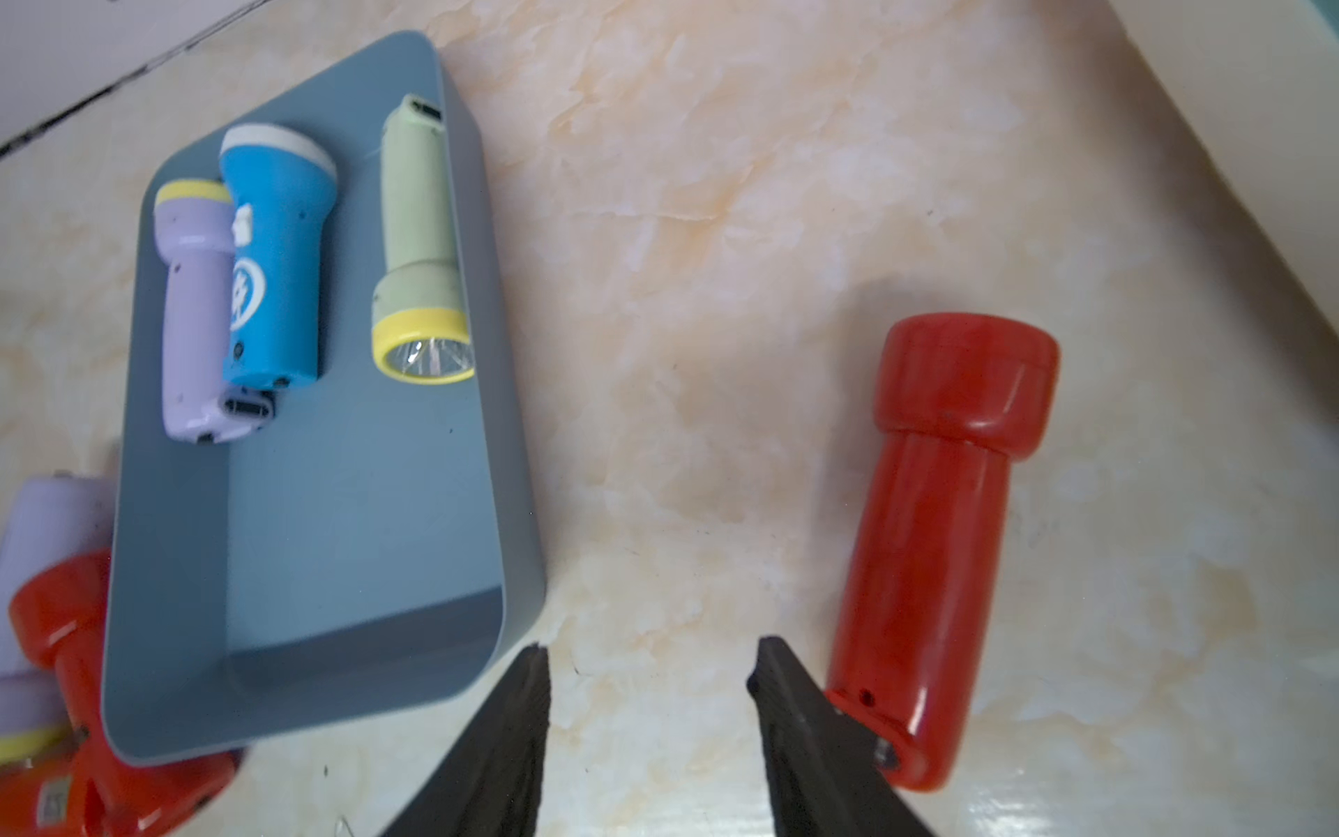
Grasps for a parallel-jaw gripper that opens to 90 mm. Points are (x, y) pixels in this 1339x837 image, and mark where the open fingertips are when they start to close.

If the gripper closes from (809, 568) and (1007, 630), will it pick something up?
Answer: Yes

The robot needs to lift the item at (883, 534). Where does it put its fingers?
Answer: [[822, 508], [1020, 568]]

